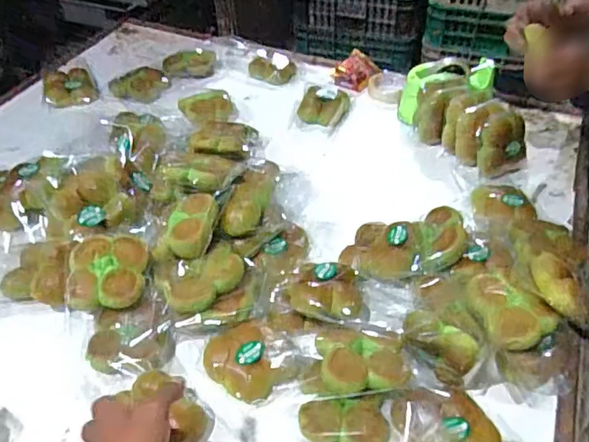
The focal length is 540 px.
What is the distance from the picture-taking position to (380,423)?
2.061ft

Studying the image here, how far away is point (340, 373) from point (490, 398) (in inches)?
8.01

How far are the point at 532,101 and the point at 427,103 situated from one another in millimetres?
273

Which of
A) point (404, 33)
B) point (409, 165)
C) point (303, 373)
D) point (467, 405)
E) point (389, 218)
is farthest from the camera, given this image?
point (404, 33)

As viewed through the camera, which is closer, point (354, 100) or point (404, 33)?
point (354, 100)

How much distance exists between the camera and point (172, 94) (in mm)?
1175

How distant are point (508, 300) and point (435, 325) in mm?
118

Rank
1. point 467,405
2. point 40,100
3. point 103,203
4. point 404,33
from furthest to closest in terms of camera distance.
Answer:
point 404,33
point 40,100
point 103,203
point 467,405

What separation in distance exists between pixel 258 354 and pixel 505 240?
0.40 metres

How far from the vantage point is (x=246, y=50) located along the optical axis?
1309 millimetres

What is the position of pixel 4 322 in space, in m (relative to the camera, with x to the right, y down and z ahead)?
(-0.405, 0.142, 0.760)

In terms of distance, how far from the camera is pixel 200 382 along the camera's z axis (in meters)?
0.69

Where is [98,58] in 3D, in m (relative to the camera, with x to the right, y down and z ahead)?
(-0.464, -0.384, 1.292)

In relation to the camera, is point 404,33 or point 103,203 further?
point 404,33

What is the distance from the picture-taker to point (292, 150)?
1.06 m

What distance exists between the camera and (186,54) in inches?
48.33

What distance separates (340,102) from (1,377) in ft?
2.49

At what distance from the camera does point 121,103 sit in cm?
114.4

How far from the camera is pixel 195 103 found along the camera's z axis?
110.7cm

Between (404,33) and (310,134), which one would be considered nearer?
(310,134)

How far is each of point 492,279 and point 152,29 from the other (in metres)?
1.09

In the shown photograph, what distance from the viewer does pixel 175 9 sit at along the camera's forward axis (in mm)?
1464

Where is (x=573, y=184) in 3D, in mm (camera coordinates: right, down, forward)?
(498, -64, 957)
